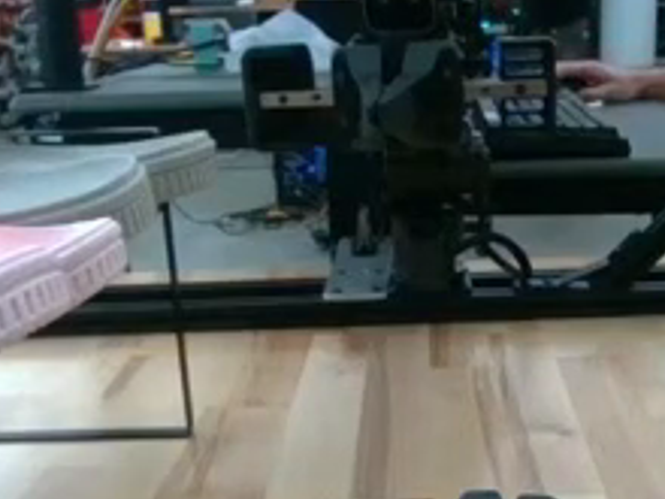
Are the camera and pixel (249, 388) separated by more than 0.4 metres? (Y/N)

Y

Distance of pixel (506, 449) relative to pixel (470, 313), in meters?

0.263 metres

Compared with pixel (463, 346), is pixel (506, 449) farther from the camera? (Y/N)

N

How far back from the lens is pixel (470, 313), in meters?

0.870 metres

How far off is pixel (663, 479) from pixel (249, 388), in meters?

0.322 metres

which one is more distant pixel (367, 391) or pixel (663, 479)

Pixel (367, 391)

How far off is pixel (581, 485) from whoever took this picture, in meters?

0.565 metres

